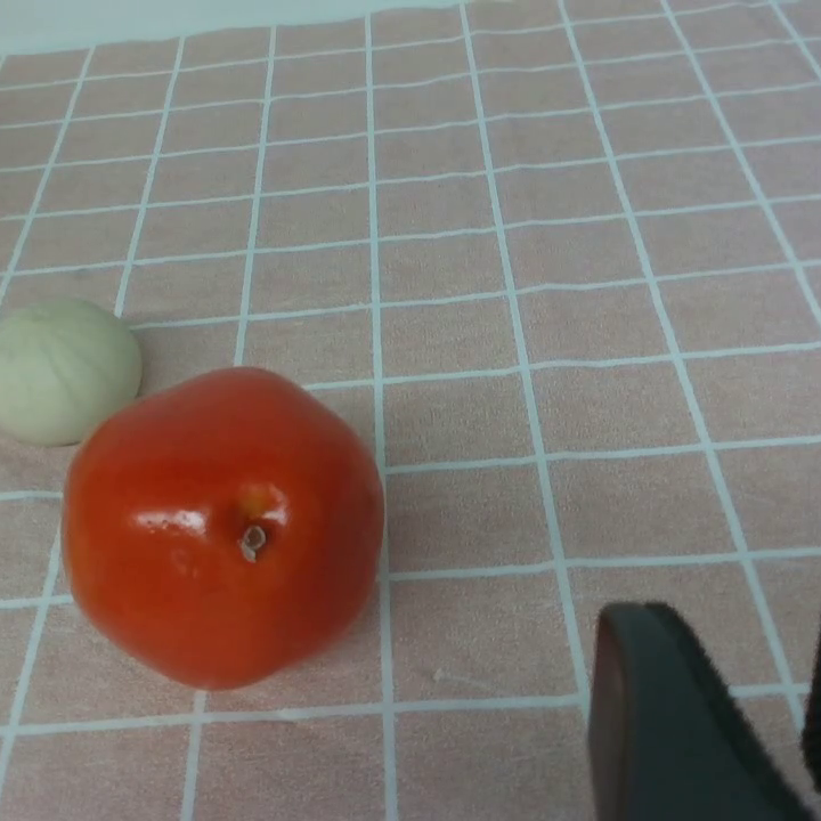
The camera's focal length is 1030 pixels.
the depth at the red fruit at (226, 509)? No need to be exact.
I'd say 23 centimetres.
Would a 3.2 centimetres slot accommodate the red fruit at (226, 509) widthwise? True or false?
false
